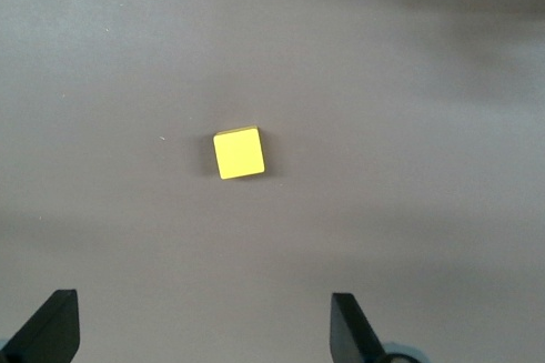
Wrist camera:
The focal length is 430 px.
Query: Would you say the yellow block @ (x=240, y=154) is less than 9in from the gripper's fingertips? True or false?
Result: False.
